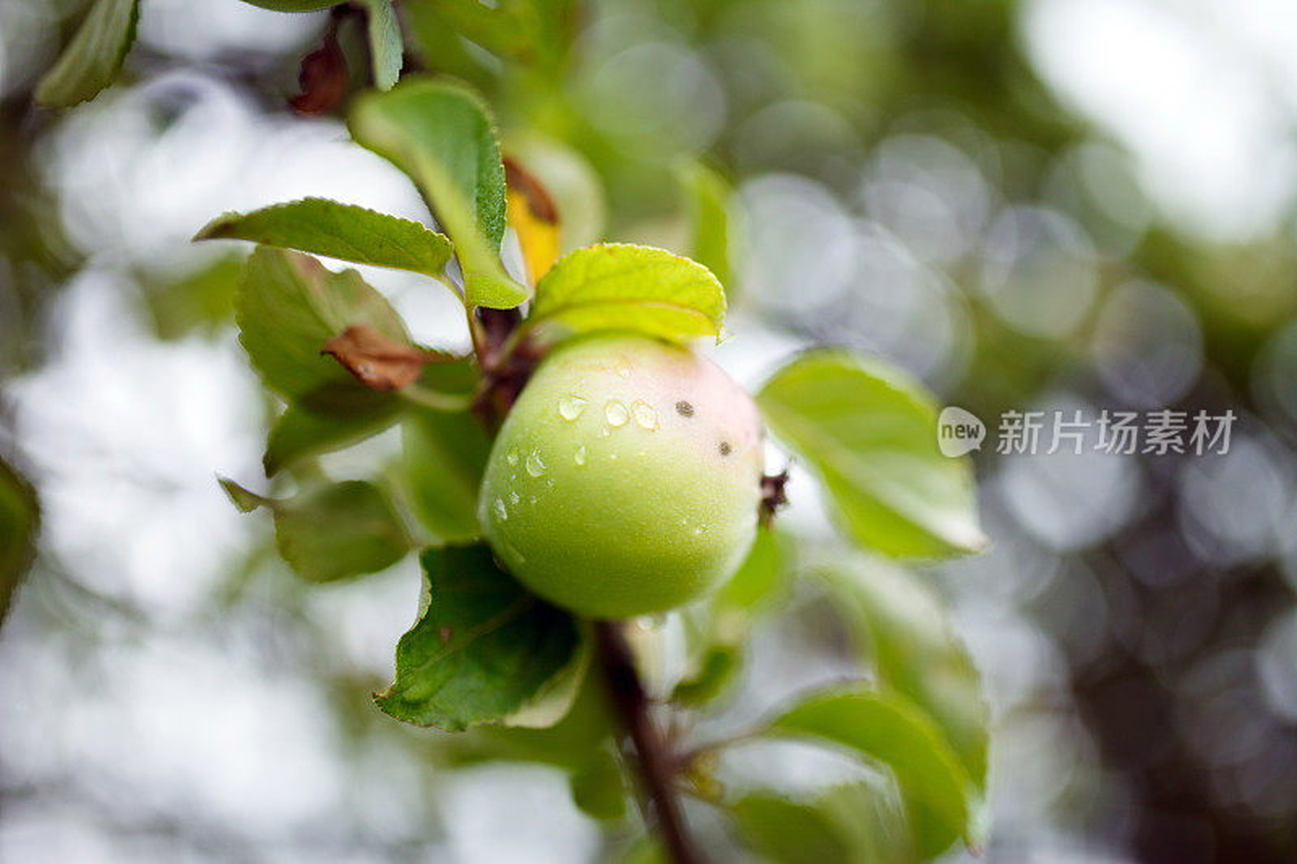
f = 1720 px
Query: 2 cm wide hole, the green apple pass or not
Write 1 for yes and 0 for no.
Result: 0
